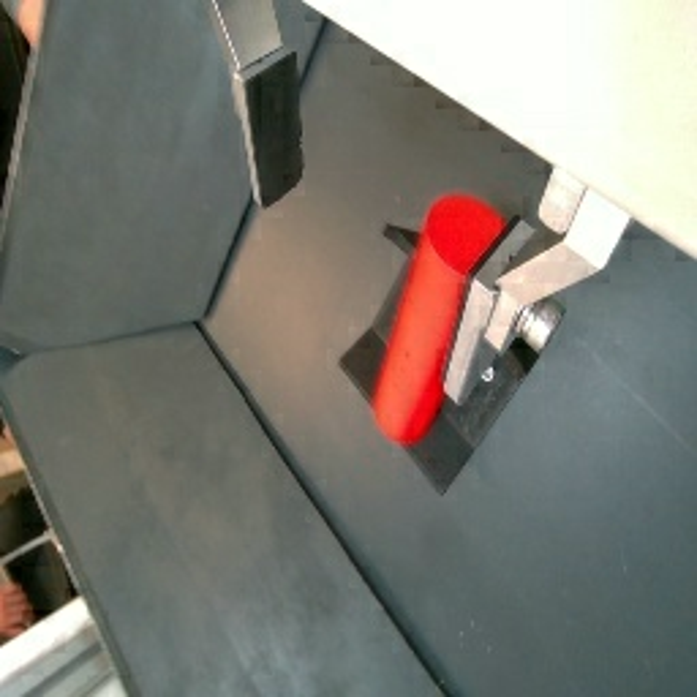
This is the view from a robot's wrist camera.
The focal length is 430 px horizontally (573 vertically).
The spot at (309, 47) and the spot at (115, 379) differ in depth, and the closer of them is the spot at (309, 47).
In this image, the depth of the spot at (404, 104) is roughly 360 mm.
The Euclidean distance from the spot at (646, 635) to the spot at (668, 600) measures 26 mm.
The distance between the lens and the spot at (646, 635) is 301 mm.
